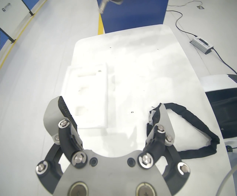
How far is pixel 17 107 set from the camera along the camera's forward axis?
4.003 ft

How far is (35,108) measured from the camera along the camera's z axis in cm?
115.9

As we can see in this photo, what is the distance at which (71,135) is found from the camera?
0.077 metres

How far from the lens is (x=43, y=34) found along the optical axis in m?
1.918

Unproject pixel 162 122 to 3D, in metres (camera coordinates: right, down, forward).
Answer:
(0.051, 0.024, 0.091)

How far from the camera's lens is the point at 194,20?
1346mm

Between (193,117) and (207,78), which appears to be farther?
(207,78)

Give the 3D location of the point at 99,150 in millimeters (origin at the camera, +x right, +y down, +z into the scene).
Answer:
(-48, 178, 304)

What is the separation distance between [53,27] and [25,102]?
1901 mm

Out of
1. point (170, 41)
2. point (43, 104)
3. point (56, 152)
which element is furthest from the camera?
point (43, 104)

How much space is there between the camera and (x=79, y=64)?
1.616 ft

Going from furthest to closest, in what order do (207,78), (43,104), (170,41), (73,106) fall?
(43,104) > (207,78) > (170,41) > (73,106)

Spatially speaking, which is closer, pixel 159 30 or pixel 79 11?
pixel 159 30

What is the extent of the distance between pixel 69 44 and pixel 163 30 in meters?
1.643

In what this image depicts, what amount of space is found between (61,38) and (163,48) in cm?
205.2

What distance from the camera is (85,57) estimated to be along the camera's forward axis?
50.7 cm

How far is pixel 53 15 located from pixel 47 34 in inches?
37.81

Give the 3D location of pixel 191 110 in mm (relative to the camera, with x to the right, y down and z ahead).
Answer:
(285, 38, 308)

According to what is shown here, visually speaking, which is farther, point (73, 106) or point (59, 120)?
point (73, 106)

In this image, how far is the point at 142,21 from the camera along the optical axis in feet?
1.796

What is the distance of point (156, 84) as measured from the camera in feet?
1.212

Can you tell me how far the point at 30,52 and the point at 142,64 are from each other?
95.57 inches

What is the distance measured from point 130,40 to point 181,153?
57.4 cm
